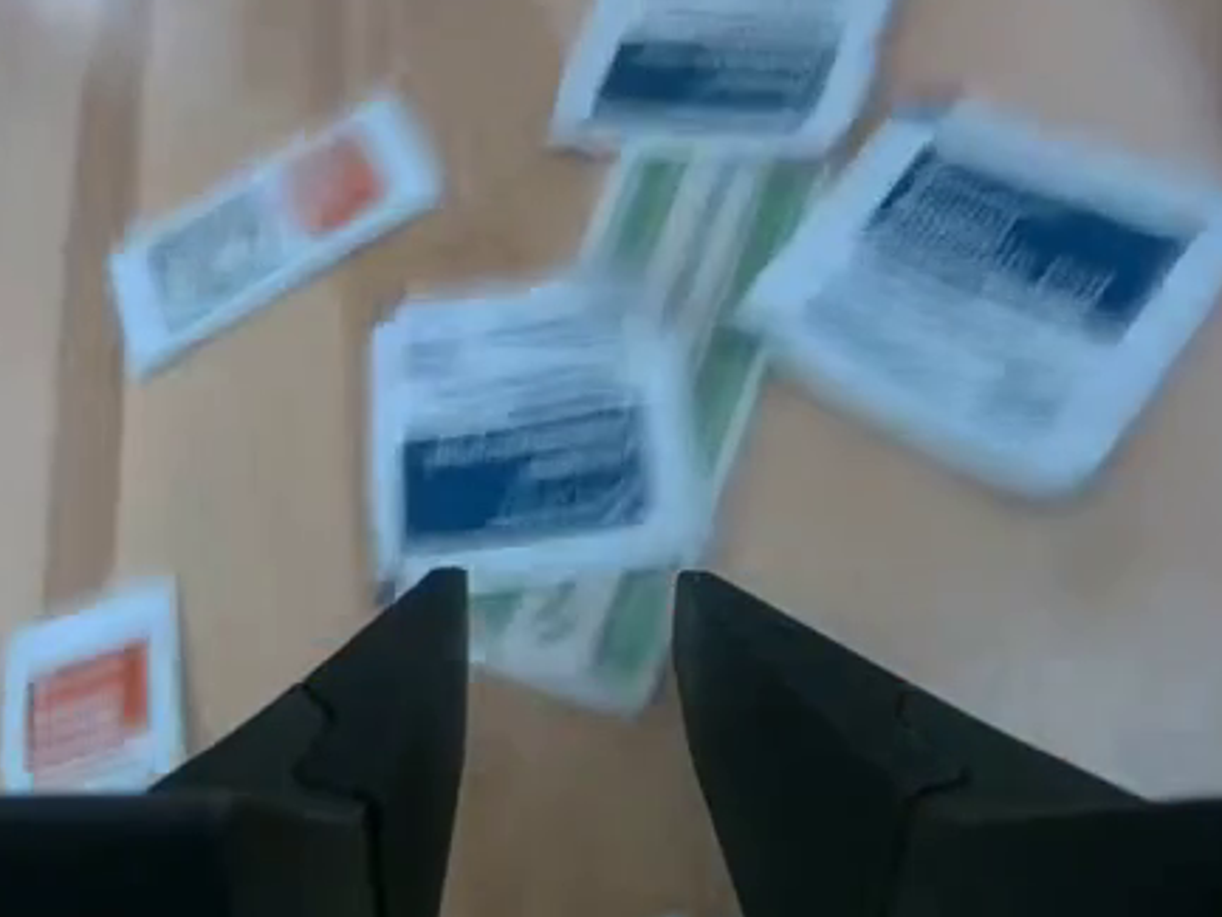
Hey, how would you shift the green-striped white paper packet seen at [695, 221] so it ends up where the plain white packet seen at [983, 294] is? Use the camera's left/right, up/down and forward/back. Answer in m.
0.036 to the right, then 0.015 down, then 0.018 back
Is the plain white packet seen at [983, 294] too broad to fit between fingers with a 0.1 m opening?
nope
